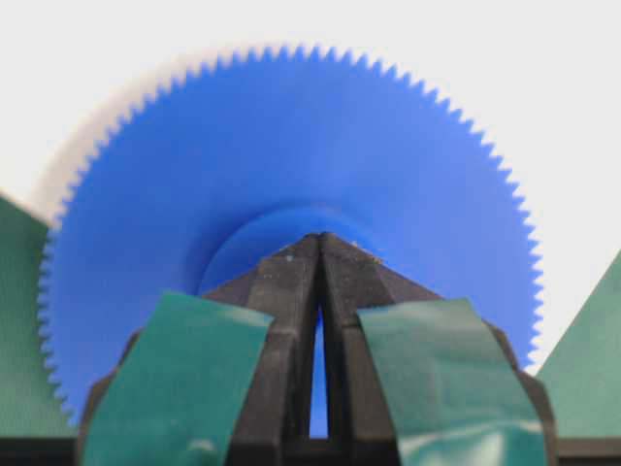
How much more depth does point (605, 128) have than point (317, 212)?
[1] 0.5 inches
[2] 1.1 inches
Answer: 2
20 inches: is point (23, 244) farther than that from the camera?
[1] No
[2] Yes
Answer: 1
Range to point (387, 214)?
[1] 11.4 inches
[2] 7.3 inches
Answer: 2
